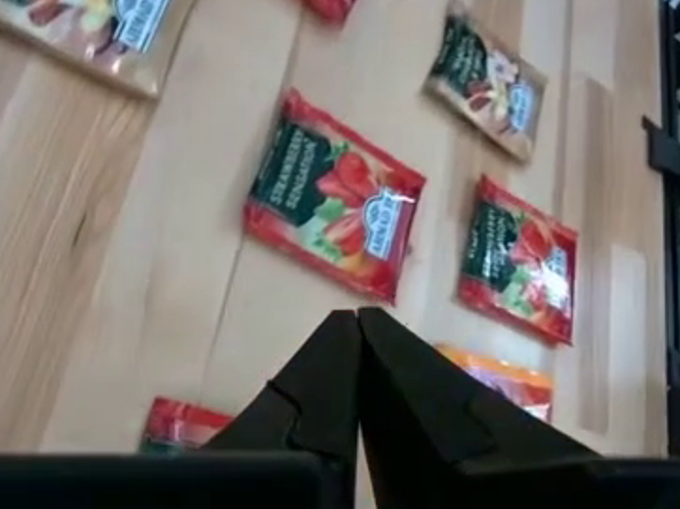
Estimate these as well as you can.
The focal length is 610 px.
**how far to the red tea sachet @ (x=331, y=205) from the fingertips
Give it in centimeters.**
13.8 centimeters

